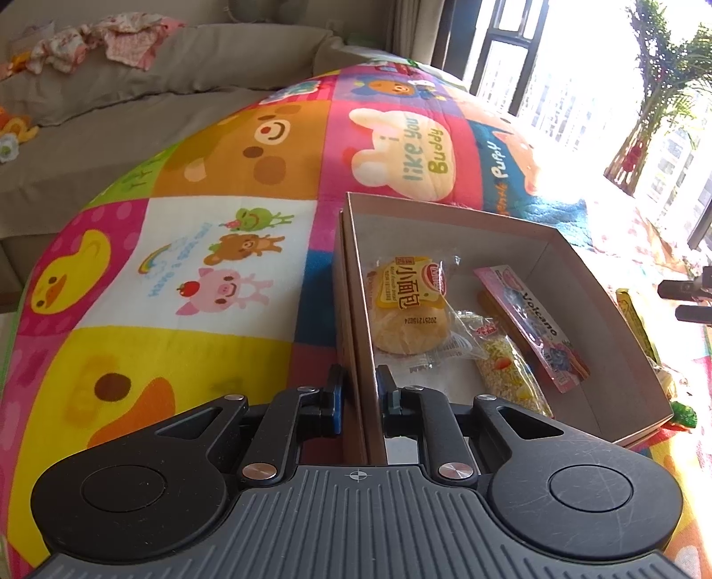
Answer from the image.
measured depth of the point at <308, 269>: 26.0 cm.
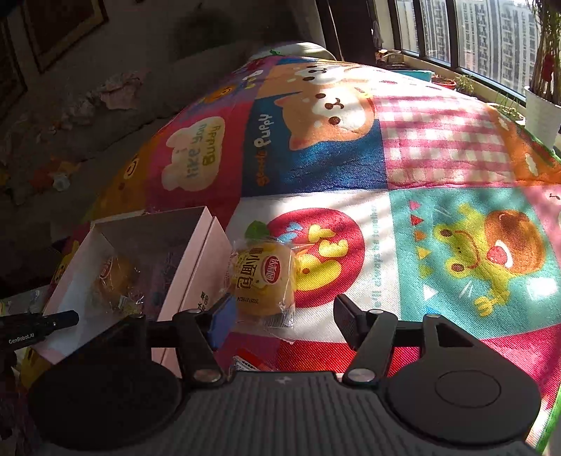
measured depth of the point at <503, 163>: 25.8 cm.
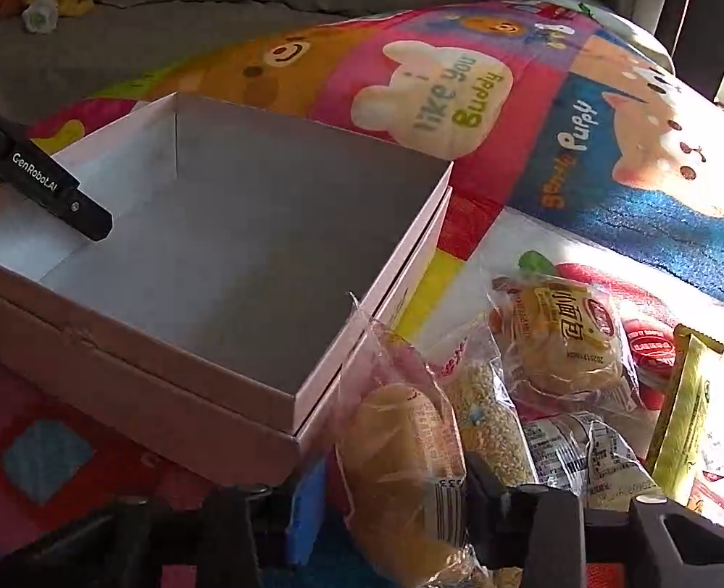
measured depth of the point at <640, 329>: 29.1 cm.
